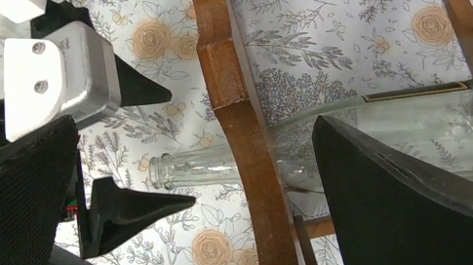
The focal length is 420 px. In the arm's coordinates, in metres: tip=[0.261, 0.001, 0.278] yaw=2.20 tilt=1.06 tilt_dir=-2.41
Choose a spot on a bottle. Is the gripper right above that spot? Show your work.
Bottle: pixel (457, 124)
Going straight down, the gripper lands at: (249, 138)
Gap right in the picture ≈ 0.168 m
Gap up in the picture ≈ 0.009 m
Picture right, in the arm's axes = (cos(yaw), sin(yaw)) = (cos(2.20), sin(2.20)) = (-0.589, 0.808)
Picture up, in the arm's axes = (-sin(yaw), cos(yaw)) = (-0.808, -0.589)
Move = gap right × picture right + gap up × picture up = 0.168 × (-0.589, 0.808) + 0.009 × (-0.808, -0.589) = (-0.106, 0.130) m
Goal = tip + move = (0.261, 0.001) + (-0.106, 0.130) = (0.155, 0.131) m
Distance to move = √((-0.106)² + 0.130²) = 0.168 m
Lined up (within 0.02 m)? 0.168 ≥ 0.02, so no
